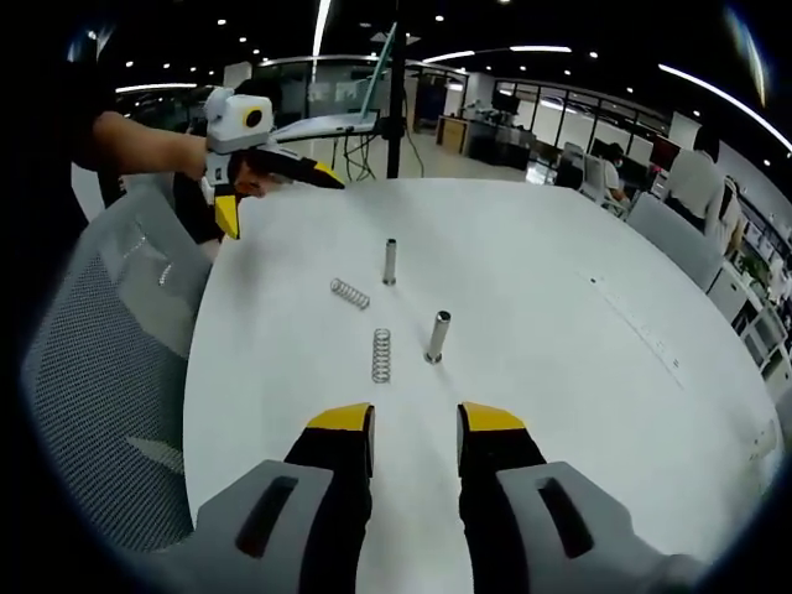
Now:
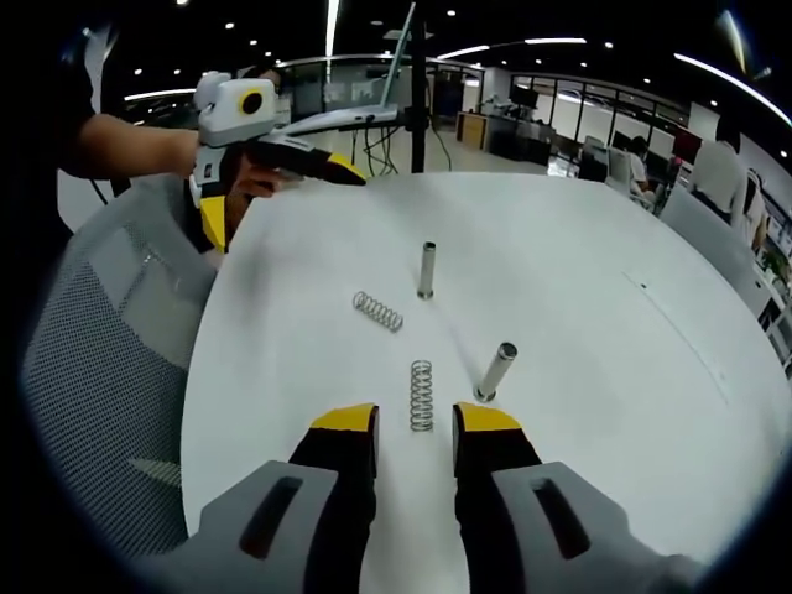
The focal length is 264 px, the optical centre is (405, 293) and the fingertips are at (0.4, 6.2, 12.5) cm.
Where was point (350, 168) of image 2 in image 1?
[332, 175]
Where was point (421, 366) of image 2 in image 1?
[382, 333]
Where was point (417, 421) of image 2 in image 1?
[378, 375]
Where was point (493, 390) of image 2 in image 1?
[439, 353]
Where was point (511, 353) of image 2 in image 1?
[446, 318]
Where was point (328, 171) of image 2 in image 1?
[314, 177]
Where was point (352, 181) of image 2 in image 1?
[333, 185]
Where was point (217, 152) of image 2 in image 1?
[223, 158]
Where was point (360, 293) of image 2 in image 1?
[336, 280]
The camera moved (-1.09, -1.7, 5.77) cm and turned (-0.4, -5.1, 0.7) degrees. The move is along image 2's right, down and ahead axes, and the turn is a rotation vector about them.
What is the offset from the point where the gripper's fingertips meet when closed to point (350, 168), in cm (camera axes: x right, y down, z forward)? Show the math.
In image 1: (332, 175)
Lens distortion: too large to triangulate
Estimated depth ≈ 24.1 cm
Right of the camera ≈ -5.5 cm
Down from the camera ≈ -12.6 cm
Offset = (right, down, depth) - fingertips = (-5.5, -12.6, 24.1) - (0.4, 6.2, 12.5) = (-5.9, -18.8, 11.6) cm
If I closed now, would that point be between the fingertips? no
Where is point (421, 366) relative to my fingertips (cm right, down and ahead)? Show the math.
In image 1: (382, 333)
Lens distortion: small
Corrected for the turn = (382, 333) rotated by (0.4, 5.1, -0.7) degrees = (406, 331)
Disparity in y = 331 - 366 = -35 px
Pixels from centre = 331 - 293 = 38 px
Depth = (focal length * move down - pixels from centre * move ahead) / disparity = (264 * (-1.7) - 38 * 5.77) / (-35) = (-448.8 - 219.26) / (-35) = -668.06 / (-35) = 19.1 cm
Right of the camera ≈ 1.2 cm
Down from the camera ≈ 5.5 cm
Offset = (right, down, depth) - fingertips = (1.2, 5.5, 19.1) - (0.4, 6.2, 12.5) = (0.8, -0.7, 6.6) cm
If I closed now, would that point be between the fingertips? no
